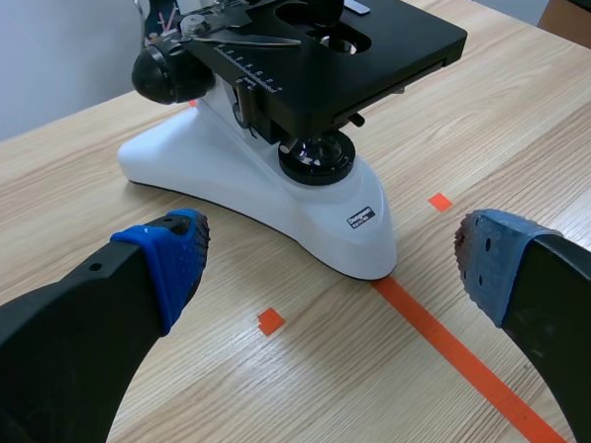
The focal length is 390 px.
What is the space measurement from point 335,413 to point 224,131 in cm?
25.9

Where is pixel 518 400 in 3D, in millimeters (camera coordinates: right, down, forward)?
(166, 134, 281)

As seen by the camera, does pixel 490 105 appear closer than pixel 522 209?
No

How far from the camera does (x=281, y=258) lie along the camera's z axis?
364 millimetres

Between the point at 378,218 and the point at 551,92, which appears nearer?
the point at 378,218

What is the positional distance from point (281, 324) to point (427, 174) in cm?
23.5

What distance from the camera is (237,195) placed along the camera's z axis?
1.183 feet

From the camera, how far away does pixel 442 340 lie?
0.311 metres

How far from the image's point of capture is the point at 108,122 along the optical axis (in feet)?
1.632

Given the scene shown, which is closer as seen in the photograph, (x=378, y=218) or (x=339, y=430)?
(x=339, y=430)

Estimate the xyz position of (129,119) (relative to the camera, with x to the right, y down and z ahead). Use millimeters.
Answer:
(-212, -131, 501)

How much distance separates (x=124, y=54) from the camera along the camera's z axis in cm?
146.7

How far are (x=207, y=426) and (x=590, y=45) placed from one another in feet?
3.075

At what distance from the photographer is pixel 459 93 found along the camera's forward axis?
52.6 centimetres

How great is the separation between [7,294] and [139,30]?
1445 mm

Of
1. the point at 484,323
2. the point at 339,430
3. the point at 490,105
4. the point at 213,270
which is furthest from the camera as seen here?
the point at 490,105

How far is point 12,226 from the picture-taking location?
39.4 centimetres

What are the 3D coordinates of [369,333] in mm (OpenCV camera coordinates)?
(61, 92, 316)

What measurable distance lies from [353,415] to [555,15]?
3.001 ft

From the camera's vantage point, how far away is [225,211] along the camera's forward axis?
1.311ft

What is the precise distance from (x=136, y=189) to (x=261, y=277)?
0.180m

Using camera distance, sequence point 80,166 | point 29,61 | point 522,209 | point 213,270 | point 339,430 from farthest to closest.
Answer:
1. point 29,61
2. point 80,166
3. point 522,209
4. point 213,270
5. point 339,430

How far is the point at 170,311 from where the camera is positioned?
0.106m
